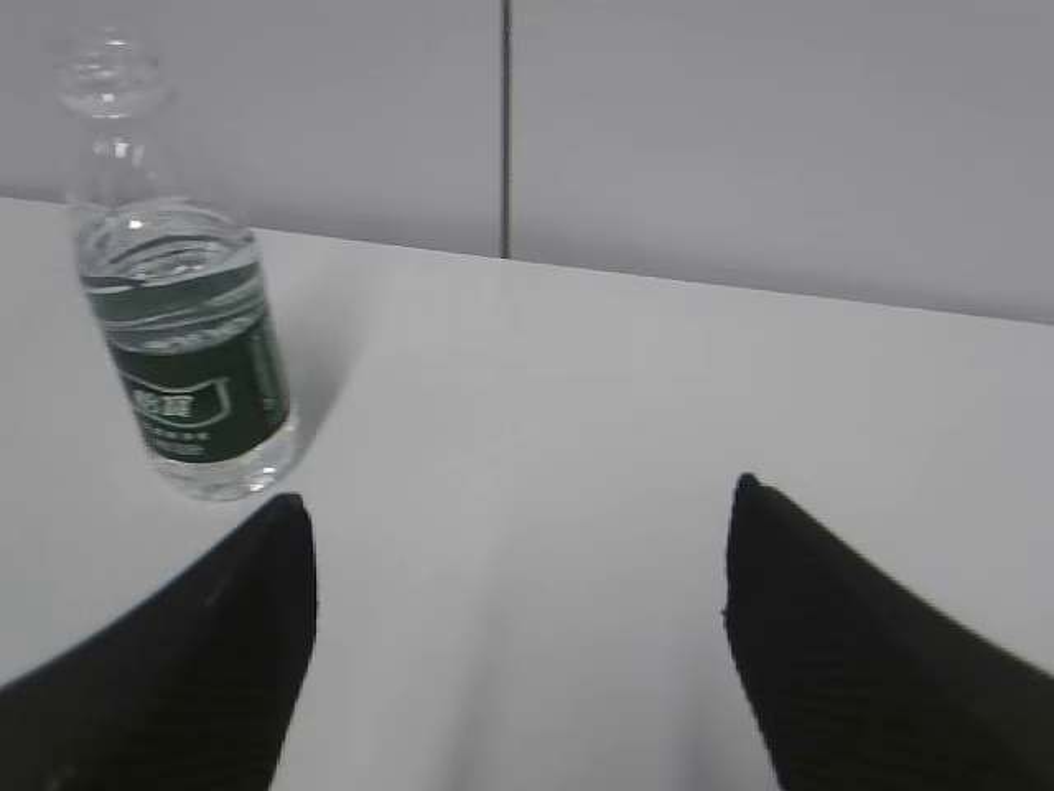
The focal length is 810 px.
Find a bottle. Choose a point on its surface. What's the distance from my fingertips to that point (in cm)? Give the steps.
Where the fingertips would meet: at (522, 535), depth ≈ 12.1 cm
Bottle: at (170, 272), depth ≈ 26.8 cm
Forward = object depth - fingertip depth = 26.8 - 12.1 = 14.7 cm
Right of the fingertips ≈ -11.7 cm
Down from the fingertips ≈ -5.6 cm
Total distance = √(forward² + right² + down²) = √(14.7² + (-11.7)² + (-5.6)²) = 19.6 cm
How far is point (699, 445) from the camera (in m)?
0.371
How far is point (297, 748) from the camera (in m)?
0.255
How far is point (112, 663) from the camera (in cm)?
7.6
